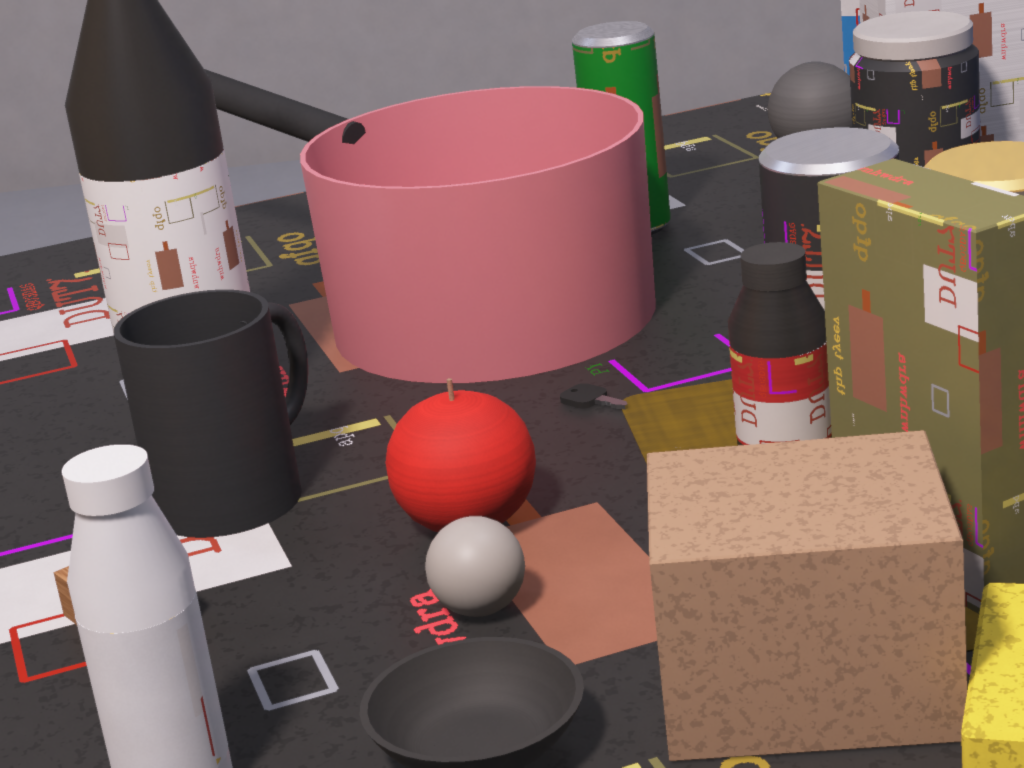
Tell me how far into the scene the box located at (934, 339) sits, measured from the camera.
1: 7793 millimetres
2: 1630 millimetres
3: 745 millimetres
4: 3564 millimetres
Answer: 3
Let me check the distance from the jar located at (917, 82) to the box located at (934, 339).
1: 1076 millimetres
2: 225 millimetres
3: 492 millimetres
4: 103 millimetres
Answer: 3
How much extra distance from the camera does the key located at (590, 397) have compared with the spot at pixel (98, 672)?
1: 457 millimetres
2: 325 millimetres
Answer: 2
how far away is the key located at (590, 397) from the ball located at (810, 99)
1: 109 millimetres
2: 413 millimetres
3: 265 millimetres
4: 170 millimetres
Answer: 2
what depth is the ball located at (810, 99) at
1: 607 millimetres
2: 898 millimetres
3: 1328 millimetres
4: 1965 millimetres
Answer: 3
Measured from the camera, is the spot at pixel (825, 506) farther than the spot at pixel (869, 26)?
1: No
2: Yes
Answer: 1
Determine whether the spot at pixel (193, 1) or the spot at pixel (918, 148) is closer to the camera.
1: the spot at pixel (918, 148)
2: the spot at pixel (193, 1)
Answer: 1
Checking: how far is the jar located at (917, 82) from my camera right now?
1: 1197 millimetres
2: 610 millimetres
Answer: 1
